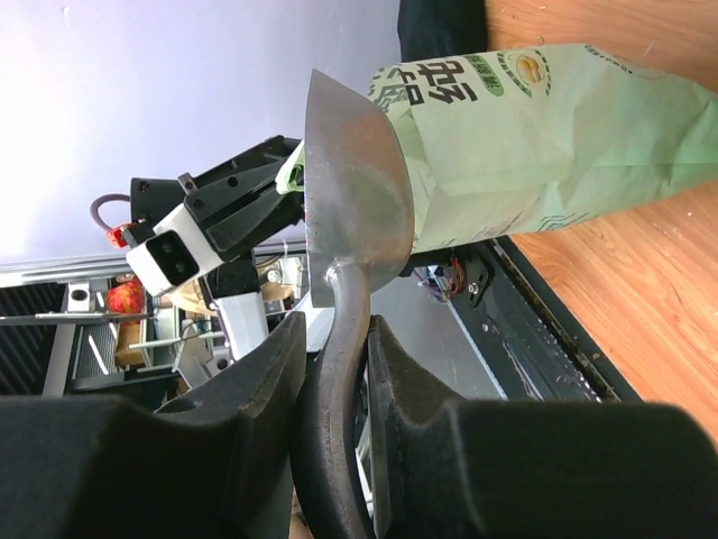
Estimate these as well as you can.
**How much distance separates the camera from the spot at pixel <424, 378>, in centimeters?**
8.9 centimeters.

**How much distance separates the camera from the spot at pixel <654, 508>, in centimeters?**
2.8 centimeters.

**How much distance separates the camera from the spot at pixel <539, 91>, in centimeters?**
22.5 centimeters.

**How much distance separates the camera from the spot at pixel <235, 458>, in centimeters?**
6.1 centimeters.

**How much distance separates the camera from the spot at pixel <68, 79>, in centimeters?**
61.6 centimeters.

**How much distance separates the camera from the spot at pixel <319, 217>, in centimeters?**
14.0 centimeters.

